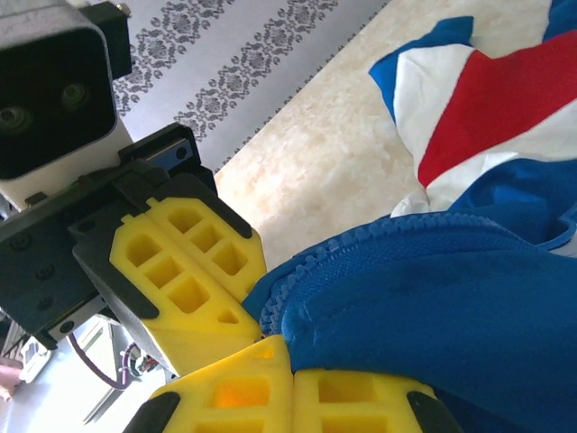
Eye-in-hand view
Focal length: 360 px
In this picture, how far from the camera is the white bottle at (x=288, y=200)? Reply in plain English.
I can't see the white bottle here.
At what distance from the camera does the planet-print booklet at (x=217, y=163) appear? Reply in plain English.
I can't find the planet-print booklet in this picture.
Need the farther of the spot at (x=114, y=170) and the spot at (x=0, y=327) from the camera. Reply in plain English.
The farther one is the spot at (x=0, y=327).
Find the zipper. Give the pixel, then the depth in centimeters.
(x=378, y=236), 8.2 centimetres
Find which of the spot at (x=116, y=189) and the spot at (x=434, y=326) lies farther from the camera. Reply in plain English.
I think the spot at (x=116, y=189).
